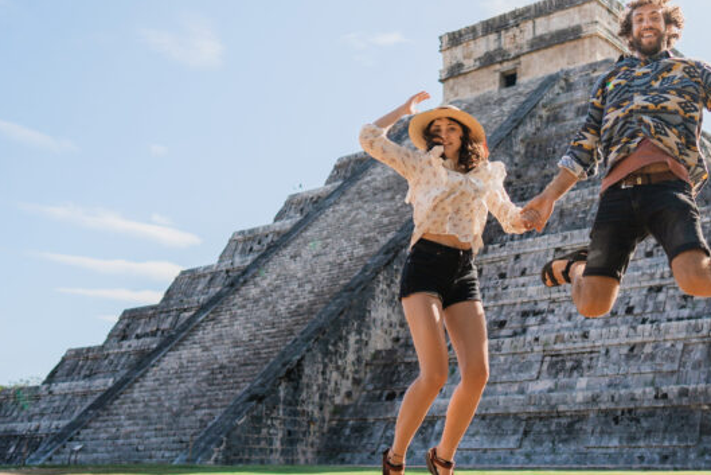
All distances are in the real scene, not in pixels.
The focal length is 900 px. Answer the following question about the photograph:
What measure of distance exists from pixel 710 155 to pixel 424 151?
14.9 m

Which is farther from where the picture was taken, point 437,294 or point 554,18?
point 554,18

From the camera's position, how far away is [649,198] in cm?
370

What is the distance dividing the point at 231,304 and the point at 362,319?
4.10 metres

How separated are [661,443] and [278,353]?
7.01m

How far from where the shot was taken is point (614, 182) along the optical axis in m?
3.84

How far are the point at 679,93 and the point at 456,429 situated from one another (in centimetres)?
175

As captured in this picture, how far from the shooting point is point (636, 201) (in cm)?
375

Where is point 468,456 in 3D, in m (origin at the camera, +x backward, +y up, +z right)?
(-12.31, -2.94, 1.54)

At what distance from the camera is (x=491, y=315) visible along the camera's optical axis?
13.9 metres

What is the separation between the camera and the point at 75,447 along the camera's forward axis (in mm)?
15906

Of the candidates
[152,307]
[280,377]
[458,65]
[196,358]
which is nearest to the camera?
[280,377]

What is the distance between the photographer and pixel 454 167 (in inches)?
158

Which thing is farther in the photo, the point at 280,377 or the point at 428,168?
the point at 280,377

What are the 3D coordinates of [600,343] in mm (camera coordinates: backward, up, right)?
(-12129, -1448, 3328)

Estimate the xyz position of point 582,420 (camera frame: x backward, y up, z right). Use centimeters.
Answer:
(-1147, -233, 290)

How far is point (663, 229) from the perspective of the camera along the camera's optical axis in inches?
143

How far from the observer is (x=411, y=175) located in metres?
4.00

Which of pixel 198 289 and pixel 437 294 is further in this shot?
pixel 198 289

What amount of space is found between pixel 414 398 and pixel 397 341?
12047 mm

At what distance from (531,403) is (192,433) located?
5351mm

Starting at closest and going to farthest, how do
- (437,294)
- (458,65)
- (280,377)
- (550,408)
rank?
(437,294) → (550,408) → (280,377) → (458,65)

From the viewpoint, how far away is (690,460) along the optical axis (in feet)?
33.5
